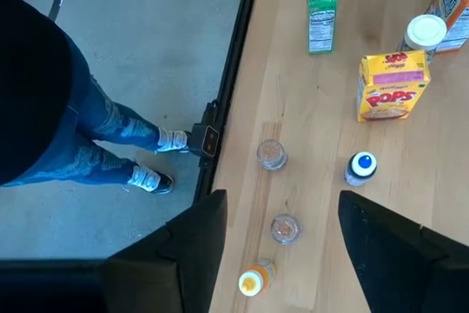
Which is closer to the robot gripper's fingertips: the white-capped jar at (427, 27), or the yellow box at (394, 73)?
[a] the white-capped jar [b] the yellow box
b
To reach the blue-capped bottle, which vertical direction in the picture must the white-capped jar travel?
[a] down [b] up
a
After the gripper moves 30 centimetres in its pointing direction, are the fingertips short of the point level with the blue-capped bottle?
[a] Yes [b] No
b
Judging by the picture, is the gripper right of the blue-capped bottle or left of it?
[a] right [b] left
b
